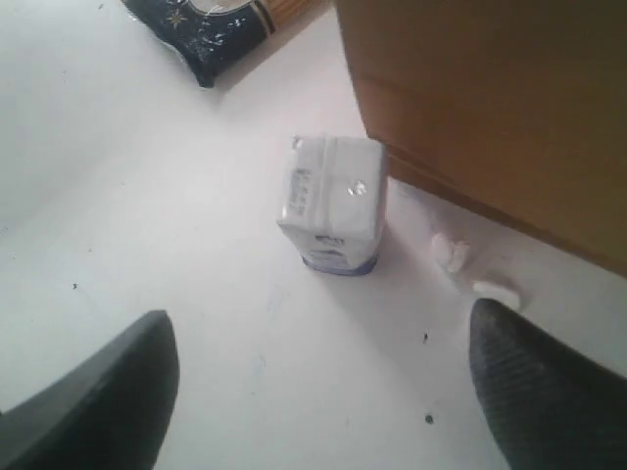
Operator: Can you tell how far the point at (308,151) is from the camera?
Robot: Around 211 millimetres.
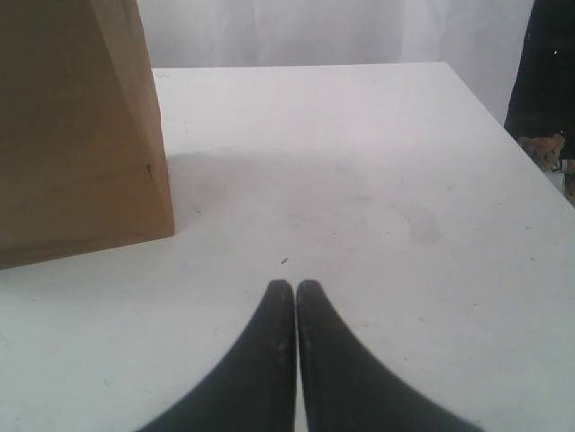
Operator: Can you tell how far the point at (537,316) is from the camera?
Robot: Around 306 millimetres.
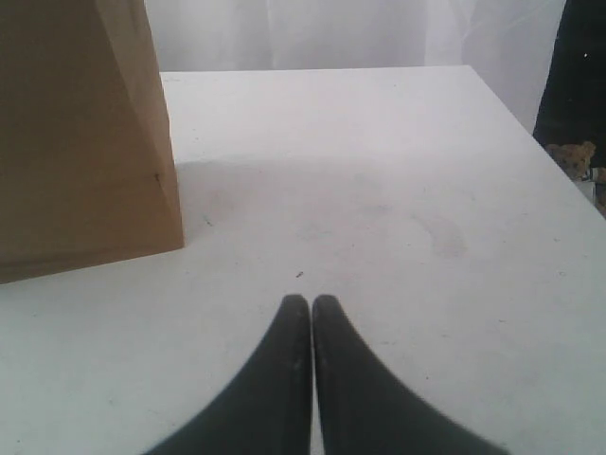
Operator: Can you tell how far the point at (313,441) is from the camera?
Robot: Around 249 millimetres.
